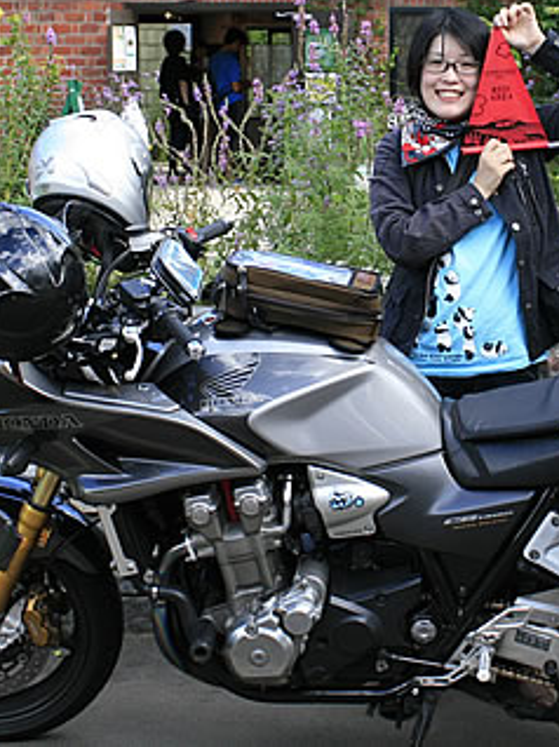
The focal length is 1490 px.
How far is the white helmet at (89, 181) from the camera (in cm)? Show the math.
Endpoints: (102, 109), (103, 259)
Physical size ≈ 33.3 cm
Apparent size = √((103 - 102)² + (259 - 109)²) = 150 px
Distance from the camera = focal length · physical size / apparent size = 1490 · 33.3 / 150 = 330.8 cm
